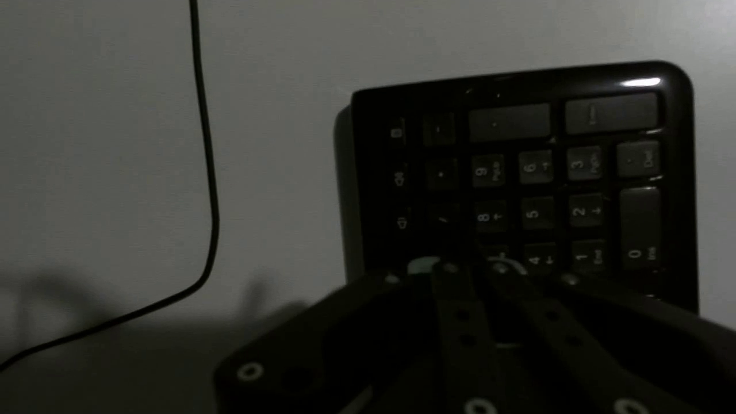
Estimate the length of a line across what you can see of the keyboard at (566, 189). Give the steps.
Actual span ≈ 13.5 cm
Edge pixels: (358, 194), (694, 186)
Span in the image = √((694 - 358)² + (194 - 186)²) = 336 px
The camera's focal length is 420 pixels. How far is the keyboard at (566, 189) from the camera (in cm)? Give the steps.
Depth = focal length × actual span / span in the image = 420 × 13.5 / 336 = 16.9 cm
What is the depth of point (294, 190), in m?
0.216
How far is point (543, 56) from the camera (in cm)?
18.8
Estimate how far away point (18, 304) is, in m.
0.257
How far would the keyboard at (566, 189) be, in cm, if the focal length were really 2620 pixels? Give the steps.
Depth = focal length × actual span / span in the image = 2620 × 13.5 / 336 = 105.3 cm
